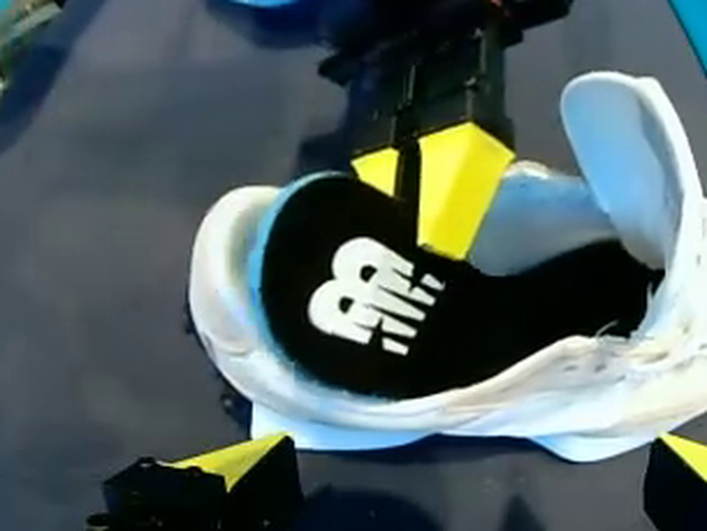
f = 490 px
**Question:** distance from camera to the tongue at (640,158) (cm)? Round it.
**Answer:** It's roughly 12 cm from the lens.

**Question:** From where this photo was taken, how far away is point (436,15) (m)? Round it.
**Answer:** About 0.16 m from the camera.

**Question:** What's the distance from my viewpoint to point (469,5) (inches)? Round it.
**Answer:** Roughly 6 in.

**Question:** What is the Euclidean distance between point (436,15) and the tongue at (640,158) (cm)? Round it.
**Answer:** I get 9 cm.

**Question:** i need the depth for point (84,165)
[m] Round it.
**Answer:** Estimated at 0.30 m.

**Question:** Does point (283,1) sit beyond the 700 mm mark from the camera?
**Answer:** no

